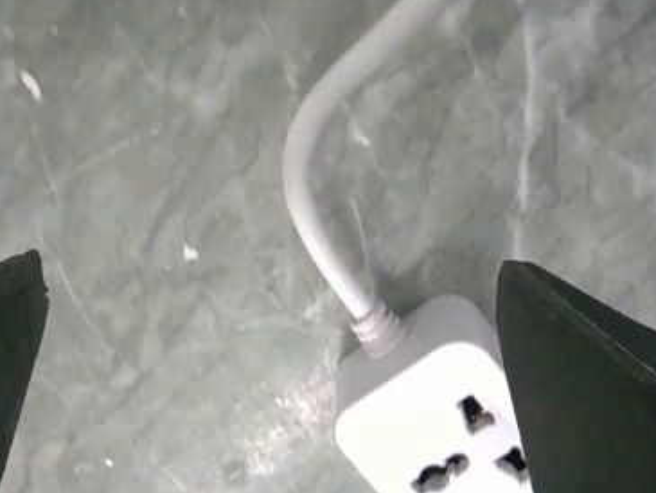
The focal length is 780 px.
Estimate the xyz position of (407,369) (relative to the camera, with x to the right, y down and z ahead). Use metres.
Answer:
(0.021, 0.032, 0.211)

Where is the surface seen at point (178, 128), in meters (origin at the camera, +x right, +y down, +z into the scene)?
(-0.044, -0.034, 0.223)

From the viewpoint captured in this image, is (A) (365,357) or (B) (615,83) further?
(A) (365,357)

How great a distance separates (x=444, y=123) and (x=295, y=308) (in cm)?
7.1

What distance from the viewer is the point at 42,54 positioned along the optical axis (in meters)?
0.218

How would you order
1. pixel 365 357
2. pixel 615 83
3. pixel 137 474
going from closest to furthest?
pixel 615 83 < pixel 365 357 < pixel 137 474

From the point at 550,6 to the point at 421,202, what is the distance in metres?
0.064

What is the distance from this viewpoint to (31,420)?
258 millimetres

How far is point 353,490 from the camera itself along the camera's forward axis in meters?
0.259

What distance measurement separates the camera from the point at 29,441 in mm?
261

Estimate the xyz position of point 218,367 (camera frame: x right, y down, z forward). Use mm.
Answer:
(-35, 38, 248)

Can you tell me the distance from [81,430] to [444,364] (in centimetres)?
12.5

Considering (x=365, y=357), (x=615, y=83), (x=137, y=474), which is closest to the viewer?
(x=615, y=83)

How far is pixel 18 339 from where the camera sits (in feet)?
0.454

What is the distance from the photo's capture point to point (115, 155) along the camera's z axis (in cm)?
22.7

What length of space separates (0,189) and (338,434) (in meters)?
0.123

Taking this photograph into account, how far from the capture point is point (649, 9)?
0.206 metres

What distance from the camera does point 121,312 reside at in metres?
0.243

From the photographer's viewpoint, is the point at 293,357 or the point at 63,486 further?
the point at 63,486

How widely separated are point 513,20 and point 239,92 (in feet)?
0.256

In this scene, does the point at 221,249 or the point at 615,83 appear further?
the point at 221,249

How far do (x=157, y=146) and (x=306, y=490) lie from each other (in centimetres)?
12.1

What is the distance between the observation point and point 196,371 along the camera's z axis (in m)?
0.248
